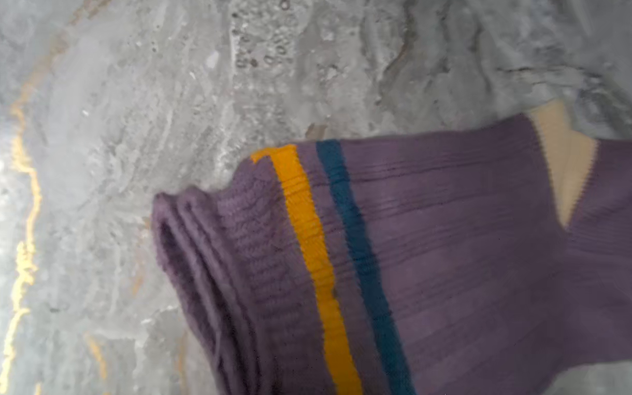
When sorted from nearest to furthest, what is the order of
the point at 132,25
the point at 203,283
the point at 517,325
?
1. the point at 203,283
2. the point at 132,25
3. the point at 517,325

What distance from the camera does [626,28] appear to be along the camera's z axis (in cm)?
25.9

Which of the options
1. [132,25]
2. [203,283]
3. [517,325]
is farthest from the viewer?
[517,325]

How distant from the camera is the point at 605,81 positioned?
9.13 inches

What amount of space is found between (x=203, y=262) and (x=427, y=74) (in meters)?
0.129

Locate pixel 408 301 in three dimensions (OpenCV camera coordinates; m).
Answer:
(0.030, 0.033, 0.125)

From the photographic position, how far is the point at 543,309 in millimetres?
153

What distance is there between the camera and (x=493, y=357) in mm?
136

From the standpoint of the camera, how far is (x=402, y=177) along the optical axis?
0.137m

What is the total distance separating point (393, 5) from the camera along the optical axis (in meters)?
0.173

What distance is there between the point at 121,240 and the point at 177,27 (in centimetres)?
7.4

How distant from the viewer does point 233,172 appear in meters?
0.115

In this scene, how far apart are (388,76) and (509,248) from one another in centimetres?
8.0

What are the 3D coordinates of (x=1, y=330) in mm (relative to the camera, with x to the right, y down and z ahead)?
(-80, 32, 74)

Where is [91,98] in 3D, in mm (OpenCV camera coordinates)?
(-70, -29, 99)

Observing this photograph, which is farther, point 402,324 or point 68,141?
point 402,324

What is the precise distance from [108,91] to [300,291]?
0.085 meters

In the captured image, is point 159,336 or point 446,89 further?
point 446,89

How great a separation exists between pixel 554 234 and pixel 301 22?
133 millimetres

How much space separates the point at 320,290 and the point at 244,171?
43mm

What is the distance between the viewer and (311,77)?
0.140m

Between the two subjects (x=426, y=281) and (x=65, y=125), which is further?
(x=426, y=281)

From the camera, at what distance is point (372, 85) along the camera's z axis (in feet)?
0.504
